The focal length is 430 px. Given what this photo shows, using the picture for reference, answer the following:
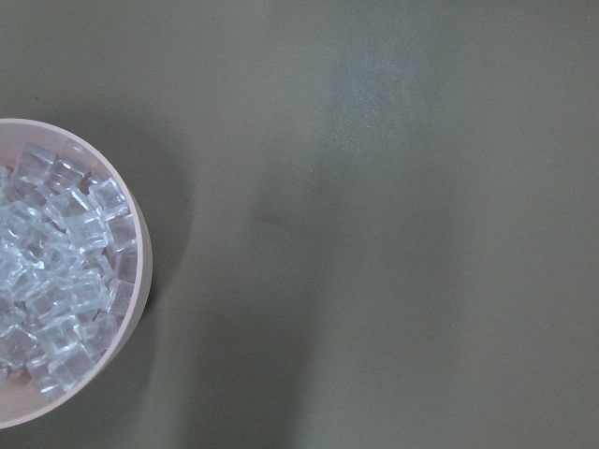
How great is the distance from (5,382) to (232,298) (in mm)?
178

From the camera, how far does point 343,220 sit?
374 millimetres

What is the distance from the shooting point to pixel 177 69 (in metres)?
0.401

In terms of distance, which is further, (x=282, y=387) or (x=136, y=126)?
(x=136, y=126)

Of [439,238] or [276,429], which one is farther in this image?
[439,238]

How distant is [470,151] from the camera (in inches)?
15.03

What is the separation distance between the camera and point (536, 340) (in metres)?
0.353

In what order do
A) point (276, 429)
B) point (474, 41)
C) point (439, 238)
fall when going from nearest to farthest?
point (276, 429), point (439, 238), point (474, 41)

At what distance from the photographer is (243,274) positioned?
14.47 inches

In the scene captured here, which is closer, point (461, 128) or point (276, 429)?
point (276, 429)

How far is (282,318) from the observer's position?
36.1cm

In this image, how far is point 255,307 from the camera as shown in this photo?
36.3 centimetres

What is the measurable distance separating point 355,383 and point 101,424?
208 millimetres

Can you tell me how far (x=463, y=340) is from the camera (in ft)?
1.163

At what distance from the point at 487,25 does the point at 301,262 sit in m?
0.280

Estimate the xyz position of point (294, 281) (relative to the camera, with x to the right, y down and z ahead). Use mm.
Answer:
(-5, 49, 366)

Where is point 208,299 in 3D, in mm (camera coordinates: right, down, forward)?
(-78, 65, 365)

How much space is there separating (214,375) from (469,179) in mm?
273

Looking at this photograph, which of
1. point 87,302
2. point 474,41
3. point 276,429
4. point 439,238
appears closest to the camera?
point 87,302

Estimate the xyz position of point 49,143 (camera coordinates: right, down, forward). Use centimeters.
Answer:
(-18.4, -5.8, 31.6)

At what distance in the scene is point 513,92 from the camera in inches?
15.37

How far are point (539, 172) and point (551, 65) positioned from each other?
0.103 metres

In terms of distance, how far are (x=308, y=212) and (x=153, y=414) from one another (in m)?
0.209
